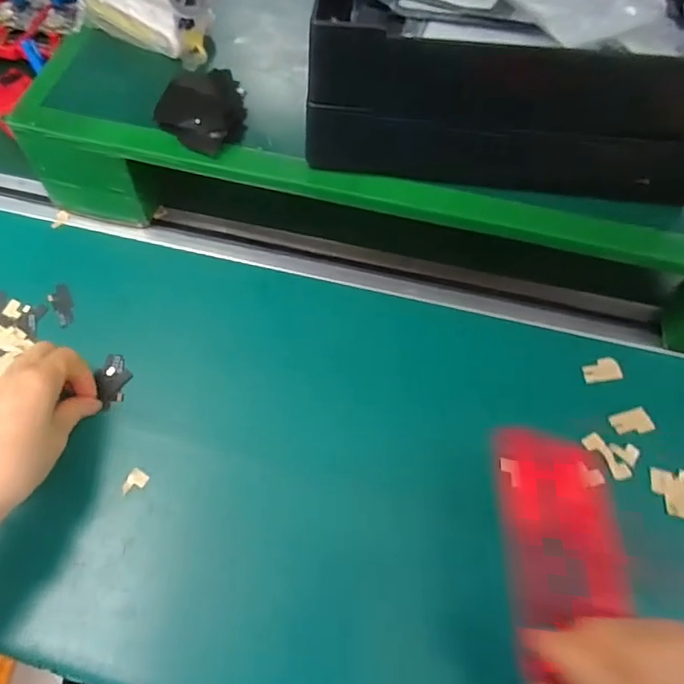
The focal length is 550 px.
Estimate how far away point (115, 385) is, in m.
0.412
